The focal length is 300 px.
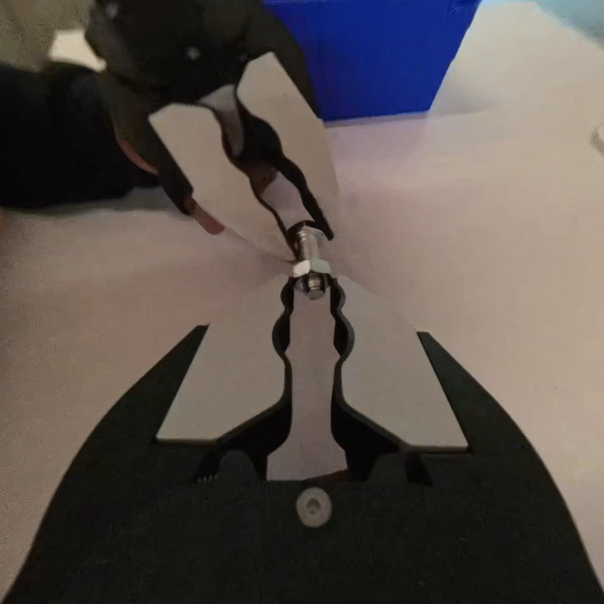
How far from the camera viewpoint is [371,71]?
0.912 feet

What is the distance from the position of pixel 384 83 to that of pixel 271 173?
0.598ft

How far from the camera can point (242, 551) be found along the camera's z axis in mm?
45

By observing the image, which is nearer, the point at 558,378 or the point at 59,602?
the point at 59,602

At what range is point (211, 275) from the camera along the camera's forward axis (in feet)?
0.733

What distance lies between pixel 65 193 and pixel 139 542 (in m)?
0.301

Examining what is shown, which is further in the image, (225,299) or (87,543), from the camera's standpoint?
(225,299)

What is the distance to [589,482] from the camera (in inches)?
6.06

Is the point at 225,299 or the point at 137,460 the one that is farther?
the point at 225,299

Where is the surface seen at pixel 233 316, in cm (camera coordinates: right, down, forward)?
(-2.2, 0.4, 9.7)

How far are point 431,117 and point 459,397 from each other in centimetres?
35.6

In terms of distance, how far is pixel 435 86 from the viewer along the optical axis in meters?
0.301

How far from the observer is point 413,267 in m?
0.225

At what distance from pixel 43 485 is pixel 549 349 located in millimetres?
304

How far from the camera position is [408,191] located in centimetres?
26.5

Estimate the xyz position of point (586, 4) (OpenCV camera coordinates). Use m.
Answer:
(0.442, -0.461, 0.440)

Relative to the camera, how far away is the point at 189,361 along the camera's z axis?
0.081 metres

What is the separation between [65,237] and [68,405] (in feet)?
0.450

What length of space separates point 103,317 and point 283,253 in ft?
0.484

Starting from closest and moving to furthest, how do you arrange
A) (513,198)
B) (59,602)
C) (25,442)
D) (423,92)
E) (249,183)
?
1. (59,602)
2. (249,183)
3. (25,442)
4. (513,198)
5. (423,92)

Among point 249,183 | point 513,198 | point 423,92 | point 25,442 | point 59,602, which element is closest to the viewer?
point 59,602

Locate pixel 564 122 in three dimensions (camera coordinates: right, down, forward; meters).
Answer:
(0.292, -0.201, 0.319)

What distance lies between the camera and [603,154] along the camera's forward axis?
0.291 m
